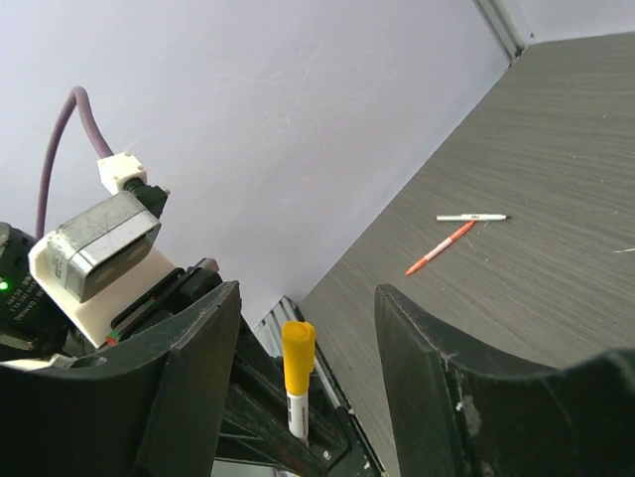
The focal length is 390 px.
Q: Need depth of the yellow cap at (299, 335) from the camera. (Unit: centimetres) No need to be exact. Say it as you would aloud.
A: sixteen centimetres
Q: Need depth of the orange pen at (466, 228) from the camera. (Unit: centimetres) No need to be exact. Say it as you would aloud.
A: sixty centimetres
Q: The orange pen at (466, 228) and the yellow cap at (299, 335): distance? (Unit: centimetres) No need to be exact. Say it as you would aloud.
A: fifty-one centimetres
